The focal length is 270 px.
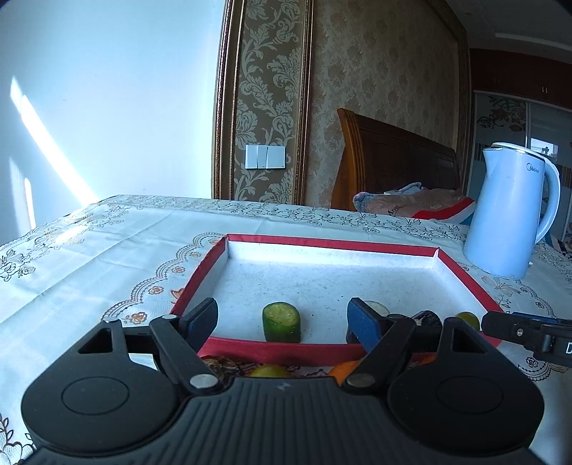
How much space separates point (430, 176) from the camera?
1.768 meters

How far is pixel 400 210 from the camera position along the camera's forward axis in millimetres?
1058

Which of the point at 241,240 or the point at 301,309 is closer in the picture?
the point at 301,309

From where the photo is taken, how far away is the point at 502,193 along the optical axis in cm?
34.1

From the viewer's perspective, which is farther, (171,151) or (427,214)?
(427,214)

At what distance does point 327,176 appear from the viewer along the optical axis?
127.9cm

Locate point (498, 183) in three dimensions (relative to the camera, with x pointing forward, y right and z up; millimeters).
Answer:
(347, 375, 95)

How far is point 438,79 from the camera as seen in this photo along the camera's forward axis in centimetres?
177.3

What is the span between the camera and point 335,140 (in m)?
1.245

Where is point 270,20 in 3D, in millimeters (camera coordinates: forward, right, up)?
(787, -51, 848)

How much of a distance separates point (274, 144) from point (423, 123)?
1.454 meters

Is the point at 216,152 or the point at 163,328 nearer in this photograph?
the point at 163,328

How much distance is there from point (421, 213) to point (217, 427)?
1.182m

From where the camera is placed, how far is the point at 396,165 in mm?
1433

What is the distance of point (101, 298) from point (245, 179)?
0.781 meters

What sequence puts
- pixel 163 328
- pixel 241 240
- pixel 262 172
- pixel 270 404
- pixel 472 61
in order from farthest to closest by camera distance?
1. pixel 472 61
2. pixel 262 172
3. pixel 241 240
4. pixel 163 328
5. pixel 270 404

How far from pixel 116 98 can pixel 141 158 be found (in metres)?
0.233

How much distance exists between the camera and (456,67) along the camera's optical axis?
77.86 inches

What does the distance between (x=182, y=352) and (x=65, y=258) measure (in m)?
0.384

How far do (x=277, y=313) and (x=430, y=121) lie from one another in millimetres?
2272

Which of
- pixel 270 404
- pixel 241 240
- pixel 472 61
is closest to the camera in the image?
pixel 270 404

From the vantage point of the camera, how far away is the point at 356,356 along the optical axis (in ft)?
0.600

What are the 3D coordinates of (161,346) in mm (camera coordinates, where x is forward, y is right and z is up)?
(74, -39, -34)
